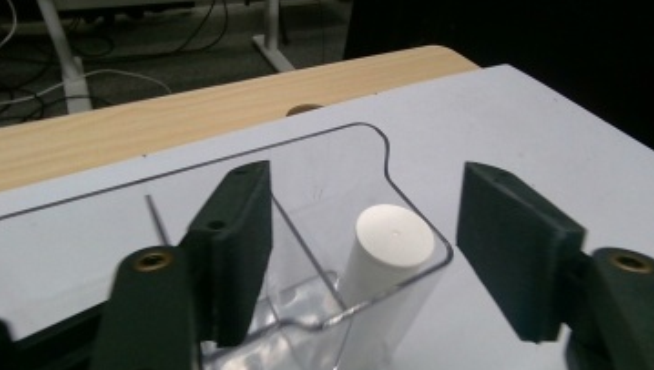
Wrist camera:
[request] Find out if the white cylinder @ (381, 254) is farther than 0.06 meters from the camera
A) No B) Yes
[reply] B)
[request] Range to the point at (327, 170)?
A) 0.076 meters B) 0.325 meters C) 0.157 meters
[reply] C)
[request] Pick the farther one: the point at (73, 245) or the point at (421, 133).
A) the point at (73, 245) B) the point at (421, 133)
[reply] B)
